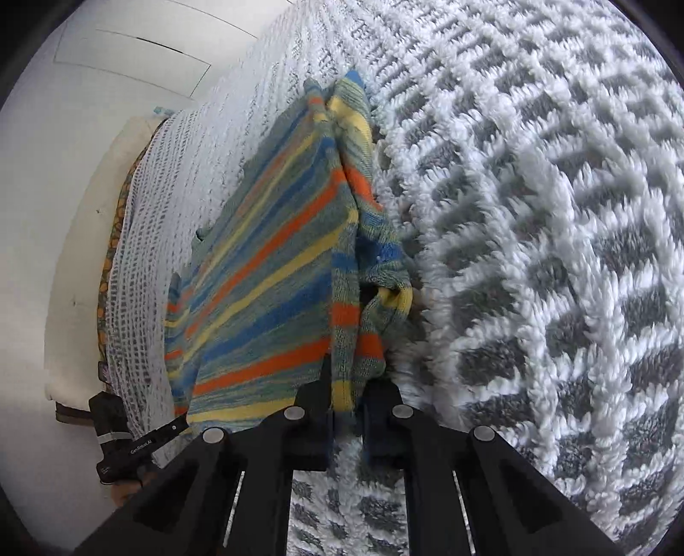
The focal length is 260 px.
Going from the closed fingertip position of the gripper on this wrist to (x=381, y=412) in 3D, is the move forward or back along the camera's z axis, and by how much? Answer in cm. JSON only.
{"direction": "back", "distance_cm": 4.7}

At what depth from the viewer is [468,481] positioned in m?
0.055

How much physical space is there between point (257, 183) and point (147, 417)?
76.5 centimetres

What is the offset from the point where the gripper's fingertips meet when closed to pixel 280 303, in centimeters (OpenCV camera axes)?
(-3.9, -3.1, 2.2)

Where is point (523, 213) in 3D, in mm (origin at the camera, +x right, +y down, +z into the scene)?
(68, -31, 81)

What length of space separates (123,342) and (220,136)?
2.126ft

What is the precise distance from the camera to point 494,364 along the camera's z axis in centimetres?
7.9

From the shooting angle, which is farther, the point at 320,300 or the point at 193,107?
the point at 193,107

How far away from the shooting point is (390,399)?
89 mm

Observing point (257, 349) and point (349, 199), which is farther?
point (257, 349)

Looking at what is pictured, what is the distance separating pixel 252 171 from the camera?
23.2 cm

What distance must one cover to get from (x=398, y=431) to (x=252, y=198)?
0.216m

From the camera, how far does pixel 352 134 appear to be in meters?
0.142

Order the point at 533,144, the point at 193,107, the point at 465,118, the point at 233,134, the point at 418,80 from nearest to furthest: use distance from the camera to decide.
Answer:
the point at 533,144
the point at 465,118
the point at 418,80
the point at 233,134
the point at 193,107

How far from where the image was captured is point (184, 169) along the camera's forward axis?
26.78 inches

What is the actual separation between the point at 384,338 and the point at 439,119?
114 millimetres

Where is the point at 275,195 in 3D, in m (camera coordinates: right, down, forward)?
(-0.052, -0.073, 0.181)

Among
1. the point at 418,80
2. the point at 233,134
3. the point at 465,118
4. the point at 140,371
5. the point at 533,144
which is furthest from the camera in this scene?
the point at 140,371

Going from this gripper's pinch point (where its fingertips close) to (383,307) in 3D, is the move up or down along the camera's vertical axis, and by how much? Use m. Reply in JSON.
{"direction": "up", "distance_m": 0.031}

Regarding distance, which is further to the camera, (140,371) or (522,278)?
(140,371)

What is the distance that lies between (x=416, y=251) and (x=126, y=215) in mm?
1122

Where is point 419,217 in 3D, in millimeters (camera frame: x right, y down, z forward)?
(34, -35, 113)

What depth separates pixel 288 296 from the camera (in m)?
0.147

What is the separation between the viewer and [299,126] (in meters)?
0.176

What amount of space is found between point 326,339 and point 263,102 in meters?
0.390

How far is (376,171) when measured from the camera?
0.135 meters

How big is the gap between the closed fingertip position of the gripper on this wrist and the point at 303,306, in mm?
39
